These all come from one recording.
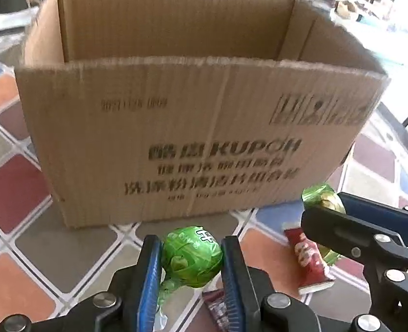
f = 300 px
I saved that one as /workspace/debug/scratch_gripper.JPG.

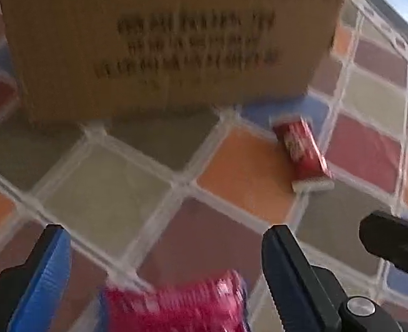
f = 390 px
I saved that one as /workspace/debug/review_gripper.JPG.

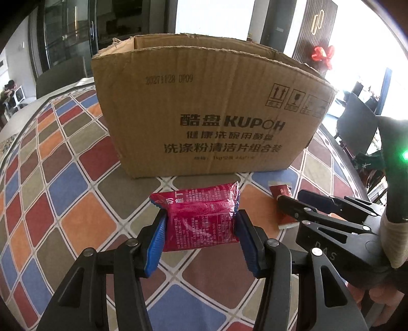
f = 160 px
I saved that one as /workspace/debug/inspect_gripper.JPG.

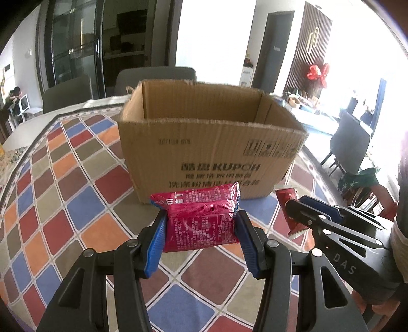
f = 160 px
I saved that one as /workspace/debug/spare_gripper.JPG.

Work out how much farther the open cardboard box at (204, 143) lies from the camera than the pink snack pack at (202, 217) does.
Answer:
0.052 metres
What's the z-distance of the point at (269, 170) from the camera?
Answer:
0.212 metres
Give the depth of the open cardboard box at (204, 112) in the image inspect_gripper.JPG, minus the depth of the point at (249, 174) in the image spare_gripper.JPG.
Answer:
-0.092 metres
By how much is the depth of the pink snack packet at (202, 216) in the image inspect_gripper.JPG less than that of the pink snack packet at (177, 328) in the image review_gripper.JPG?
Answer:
0.080 metres
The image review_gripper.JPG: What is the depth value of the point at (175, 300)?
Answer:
0.197 metres
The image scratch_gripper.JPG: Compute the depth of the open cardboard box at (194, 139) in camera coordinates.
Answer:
0.173 metres
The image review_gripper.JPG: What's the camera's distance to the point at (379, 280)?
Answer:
0.239 metres
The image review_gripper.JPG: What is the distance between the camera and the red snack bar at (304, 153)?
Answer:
0.269 metres
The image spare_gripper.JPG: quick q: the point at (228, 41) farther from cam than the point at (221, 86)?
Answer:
Yes
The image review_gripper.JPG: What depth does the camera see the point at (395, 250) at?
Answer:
0.124 metres
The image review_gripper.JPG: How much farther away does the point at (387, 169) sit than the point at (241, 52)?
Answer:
0.041 metres
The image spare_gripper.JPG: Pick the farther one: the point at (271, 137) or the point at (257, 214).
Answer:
The point at (257, 214)
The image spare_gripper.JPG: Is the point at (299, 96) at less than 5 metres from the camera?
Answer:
Yes
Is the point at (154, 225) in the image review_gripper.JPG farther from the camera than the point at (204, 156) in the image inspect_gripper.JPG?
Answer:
Yes
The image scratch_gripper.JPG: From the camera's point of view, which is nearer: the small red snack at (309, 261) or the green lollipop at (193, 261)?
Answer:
The green lollipop
